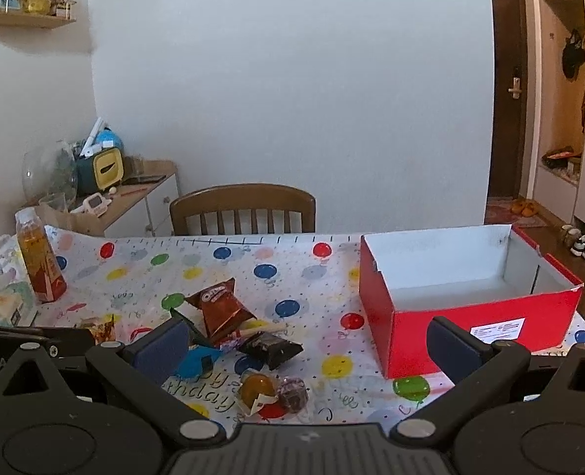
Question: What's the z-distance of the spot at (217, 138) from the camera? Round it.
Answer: 1.3 m

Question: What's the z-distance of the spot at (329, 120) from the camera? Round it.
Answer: 1.3 m

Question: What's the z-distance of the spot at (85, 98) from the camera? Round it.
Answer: 1.2 m

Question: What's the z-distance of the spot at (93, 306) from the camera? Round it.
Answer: 0.6 m

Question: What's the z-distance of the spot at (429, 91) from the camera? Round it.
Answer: 1.2 m

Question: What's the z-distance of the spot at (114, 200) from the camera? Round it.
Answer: 1.1 m

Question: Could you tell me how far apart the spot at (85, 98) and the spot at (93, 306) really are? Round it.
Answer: 1.0 m

